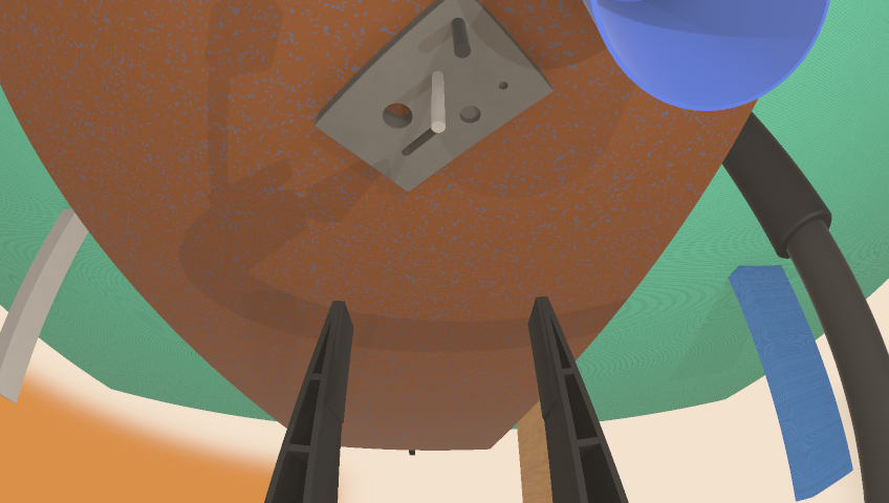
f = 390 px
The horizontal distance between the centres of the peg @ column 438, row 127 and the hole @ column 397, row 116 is 3.7 centimetres.
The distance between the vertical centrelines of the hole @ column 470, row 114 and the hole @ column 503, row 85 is 2.8 centimetres.
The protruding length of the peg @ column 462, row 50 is 3.9 centimetres.
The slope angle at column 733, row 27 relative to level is 81 degrees.
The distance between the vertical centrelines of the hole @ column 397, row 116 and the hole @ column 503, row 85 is 6.7 centimetres.
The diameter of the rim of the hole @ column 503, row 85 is 0.5 centimetres.
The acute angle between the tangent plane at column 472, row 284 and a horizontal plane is 0 degrees.
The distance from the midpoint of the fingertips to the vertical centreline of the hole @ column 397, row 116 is 2.9 centimetres.
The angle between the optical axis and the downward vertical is 52 degrees.
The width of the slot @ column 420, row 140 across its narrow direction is 0.6 centimetres.
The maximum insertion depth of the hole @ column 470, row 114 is 0.6 centimetres.
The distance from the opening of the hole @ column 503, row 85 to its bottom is 0.5 centimetres.
